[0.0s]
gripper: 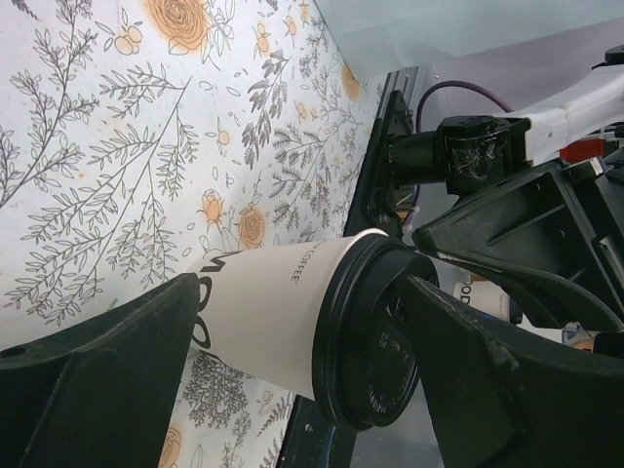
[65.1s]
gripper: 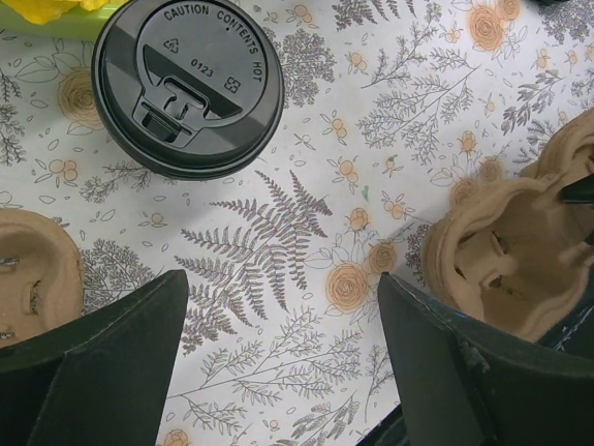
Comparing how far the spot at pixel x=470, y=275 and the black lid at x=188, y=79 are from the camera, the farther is the spot at pixel x=470, y=275.
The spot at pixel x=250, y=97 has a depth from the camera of 7.5 in.
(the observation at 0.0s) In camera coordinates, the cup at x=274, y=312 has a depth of 6.3 in.
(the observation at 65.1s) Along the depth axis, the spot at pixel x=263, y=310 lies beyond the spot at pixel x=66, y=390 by 9.4 in.
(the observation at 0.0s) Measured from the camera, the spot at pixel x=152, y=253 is 8.2 in away.
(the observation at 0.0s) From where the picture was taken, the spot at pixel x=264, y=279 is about 6.9 in away.
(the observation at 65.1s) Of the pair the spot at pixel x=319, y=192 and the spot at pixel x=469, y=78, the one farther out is the spot at pixel x=469, y=78.
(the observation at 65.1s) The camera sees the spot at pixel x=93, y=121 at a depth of 10.7 in.
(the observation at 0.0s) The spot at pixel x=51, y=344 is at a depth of 3.1 in.
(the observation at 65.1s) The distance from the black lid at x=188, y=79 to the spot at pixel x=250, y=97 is 1.1 in.
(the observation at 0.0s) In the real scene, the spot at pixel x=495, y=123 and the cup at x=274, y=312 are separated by 13.3 in, point to point.
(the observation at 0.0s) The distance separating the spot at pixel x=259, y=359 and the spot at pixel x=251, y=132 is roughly 6.6 in.
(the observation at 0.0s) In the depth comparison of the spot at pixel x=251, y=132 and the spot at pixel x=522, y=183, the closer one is the spot at pixel x=522, y=183.
